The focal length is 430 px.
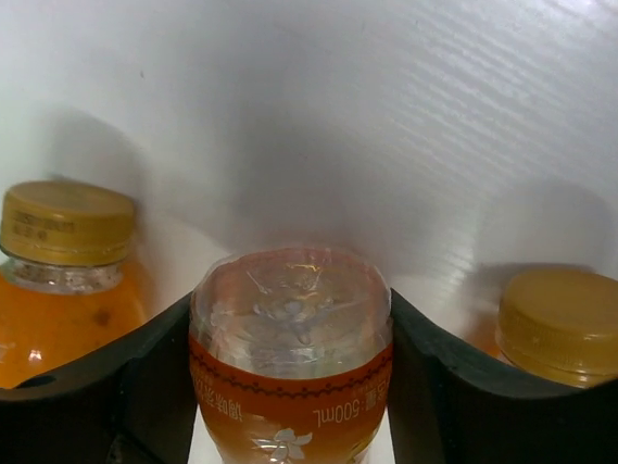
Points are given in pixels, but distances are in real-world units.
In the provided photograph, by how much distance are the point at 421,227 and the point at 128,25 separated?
0.380ft

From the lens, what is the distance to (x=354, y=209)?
5.93 inches

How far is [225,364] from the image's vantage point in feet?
0.36

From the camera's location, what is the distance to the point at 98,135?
0.15 meters

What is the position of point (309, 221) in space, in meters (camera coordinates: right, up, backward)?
(0.000, 0.004, -0.156)

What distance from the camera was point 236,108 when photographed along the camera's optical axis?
14.2 centimetres

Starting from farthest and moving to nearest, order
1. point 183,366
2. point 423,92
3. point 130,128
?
point 130,128 → point 423,92 → point 183,366

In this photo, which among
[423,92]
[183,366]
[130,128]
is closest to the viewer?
[183,366]

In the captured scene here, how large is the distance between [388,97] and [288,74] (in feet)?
0.10

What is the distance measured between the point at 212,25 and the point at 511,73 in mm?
89

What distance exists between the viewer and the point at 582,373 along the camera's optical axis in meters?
0.11

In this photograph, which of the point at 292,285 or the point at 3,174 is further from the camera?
the point at 3,174

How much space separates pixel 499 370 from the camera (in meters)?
0.08

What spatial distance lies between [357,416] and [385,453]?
11.0cm

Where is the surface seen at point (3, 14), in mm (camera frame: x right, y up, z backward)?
(-100, 71, -141)

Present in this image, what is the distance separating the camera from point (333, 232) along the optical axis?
156 mm

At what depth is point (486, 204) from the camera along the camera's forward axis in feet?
0.46

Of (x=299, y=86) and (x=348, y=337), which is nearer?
(x=348, y=337)

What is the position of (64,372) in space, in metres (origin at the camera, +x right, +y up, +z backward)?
(-0.046, -0.026, -0.080)

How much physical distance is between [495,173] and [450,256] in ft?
0.11

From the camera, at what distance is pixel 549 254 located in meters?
0.14

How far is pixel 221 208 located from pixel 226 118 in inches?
1.30
